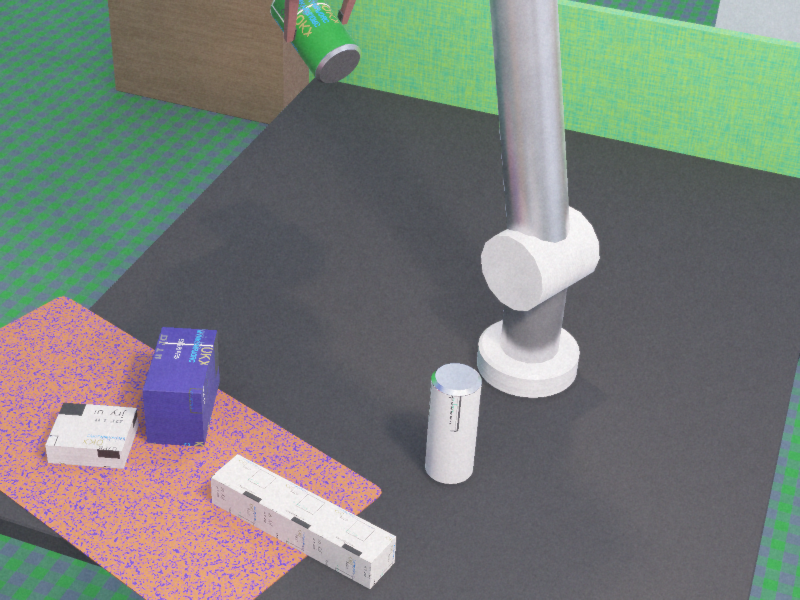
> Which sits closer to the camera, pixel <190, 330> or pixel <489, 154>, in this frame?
pixel <190, 330>
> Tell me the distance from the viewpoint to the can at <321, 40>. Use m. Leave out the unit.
1.63
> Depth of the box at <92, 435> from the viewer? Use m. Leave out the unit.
1.45
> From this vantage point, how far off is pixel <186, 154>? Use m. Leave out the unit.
3.84
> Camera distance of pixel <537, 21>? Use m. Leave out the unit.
1.37
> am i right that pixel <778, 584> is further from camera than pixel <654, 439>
Yes.
